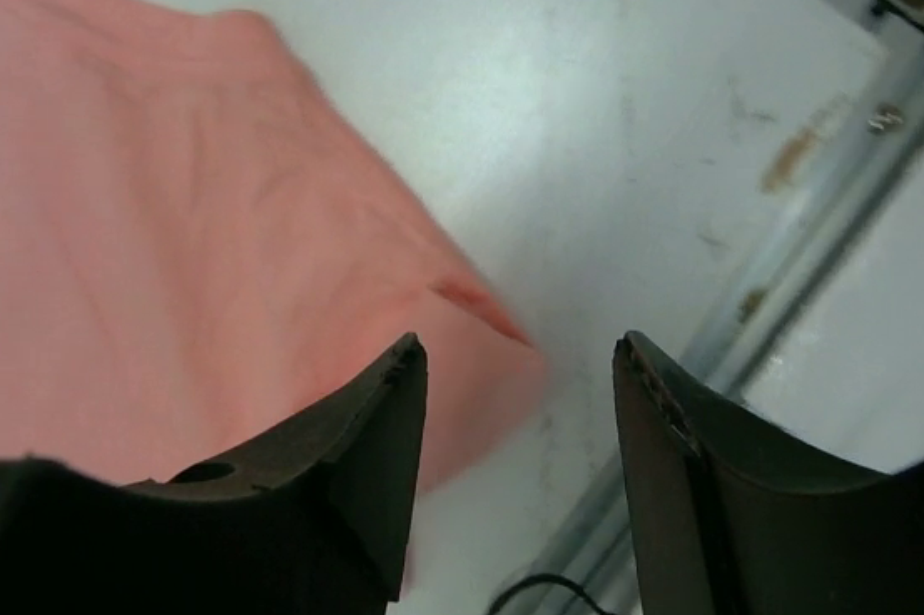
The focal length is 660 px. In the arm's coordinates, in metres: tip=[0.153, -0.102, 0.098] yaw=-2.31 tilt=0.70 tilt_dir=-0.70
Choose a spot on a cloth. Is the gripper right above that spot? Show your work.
Cloth: at (203, 251)
Where the gripper would land: (526, 260)
Error right in the picture ≈ -0.130 m
Error up in the picture ≈ 0.005 m
Picture right, in the arm's axes = (cos(yaw), sin(yaw)) = (cos(-2.31), sin(-2.31)) = (-0.674, -0.739)
Picture up, in the arm's axes = (-sin(yaw), cos(yaw)) = (0.739, -0.674)
Move = error right × picture right + error up × picture up = -0.130 × (-0.674, -0.739) + 0.005 × (0.739, -0.674) = (0.091, 0.093) m
New position = tip + move = (0.153, -0.102) + (0.091, 0.093) = (0.244, -0.009) m
Length of the move = √(0.091² + 0.093²) = 0.130 m
Lined up (within 0.02 m)? 0.130 ≥ 0.02, so no
